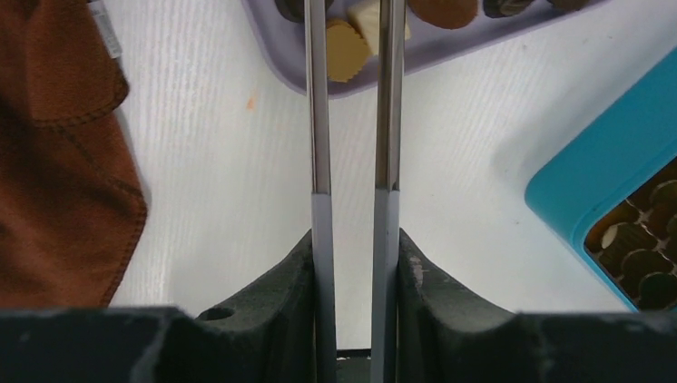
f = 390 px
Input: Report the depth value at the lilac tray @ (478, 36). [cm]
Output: 21.4
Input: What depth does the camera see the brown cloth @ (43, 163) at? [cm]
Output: 19.9
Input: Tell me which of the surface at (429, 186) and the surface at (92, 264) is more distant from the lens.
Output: surface at (429, 186)
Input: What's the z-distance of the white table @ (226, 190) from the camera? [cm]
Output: 24.1
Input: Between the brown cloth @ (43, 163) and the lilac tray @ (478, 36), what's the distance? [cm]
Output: 23.6
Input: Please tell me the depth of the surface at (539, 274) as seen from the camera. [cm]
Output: 34.4
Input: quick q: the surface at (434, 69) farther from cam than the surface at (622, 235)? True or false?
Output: False.
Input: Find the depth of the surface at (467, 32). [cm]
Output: 21.4
